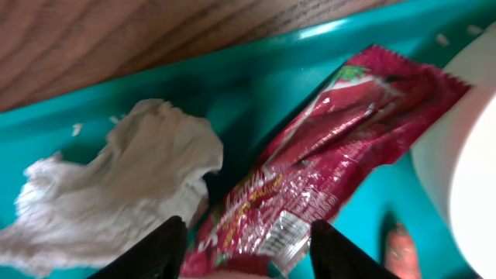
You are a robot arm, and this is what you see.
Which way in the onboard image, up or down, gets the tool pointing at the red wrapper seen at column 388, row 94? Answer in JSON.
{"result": "up"}
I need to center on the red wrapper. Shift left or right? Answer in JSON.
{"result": "right"}
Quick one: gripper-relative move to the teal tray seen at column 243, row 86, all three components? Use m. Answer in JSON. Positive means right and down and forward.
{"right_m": -0.002, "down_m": -0.043, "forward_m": 0.045}
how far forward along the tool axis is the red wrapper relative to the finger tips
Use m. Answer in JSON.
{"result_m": 0.020}
